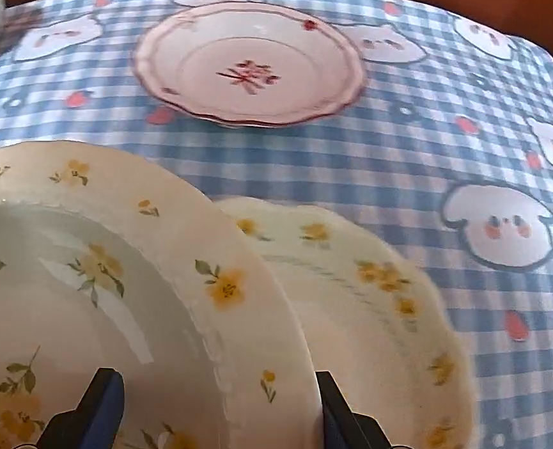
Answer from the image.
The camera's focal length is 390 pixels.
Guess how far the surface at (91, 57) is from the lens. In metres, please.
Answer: 0.325 m.
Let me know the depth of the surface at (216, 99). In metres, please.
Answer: 0.292 m.
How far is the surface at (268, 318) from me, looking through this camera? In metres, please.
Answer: 0.101 m.
